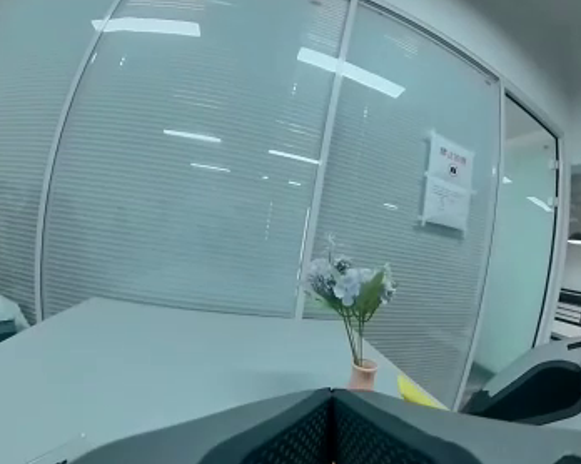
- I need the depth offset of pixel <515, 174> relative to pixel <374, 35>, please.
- 21.4 cm
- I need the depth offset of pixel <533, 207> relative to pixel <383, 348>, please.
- 26.8 cm
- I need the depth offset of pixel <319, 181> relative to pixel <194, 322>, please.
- 22.7 cm
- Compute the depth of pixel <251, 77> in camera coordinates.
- 99.3 cm
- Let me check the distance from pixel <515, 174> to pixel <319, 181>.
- 143.3 cm
